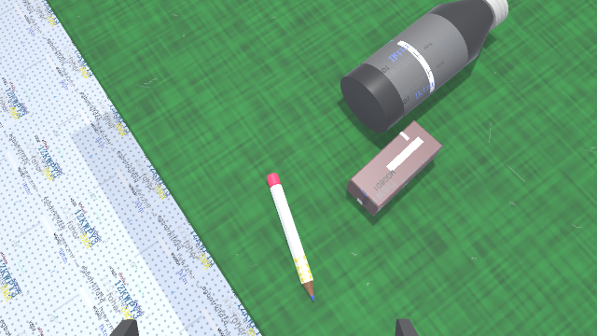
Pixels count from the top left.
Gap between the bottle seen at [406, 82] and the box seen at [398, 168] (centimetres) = 0.7 centimetres
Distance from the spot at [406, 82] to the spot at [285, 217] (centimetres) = 11.7 centimetres
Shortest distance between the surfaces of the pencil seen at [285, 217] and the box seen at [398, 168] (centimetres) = 4.1 centimetres
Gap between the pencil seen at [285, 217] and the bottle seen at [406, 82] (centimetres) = 7.2 centimetres
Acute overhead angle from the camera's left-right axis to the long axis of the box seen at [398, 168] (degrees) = 43 deg
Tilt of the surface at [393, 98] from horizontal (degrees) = 38 deg
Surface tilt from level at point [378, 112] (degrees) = 89 deg
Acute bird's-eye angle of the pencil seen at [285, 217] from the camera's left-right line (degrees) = 71 deg
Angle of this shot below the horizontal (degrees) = 72 deg
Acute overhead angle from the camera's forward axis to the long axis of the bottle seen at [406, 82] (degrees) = 53 deg
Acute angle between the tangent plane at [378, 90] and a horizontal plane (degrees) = 12 deg
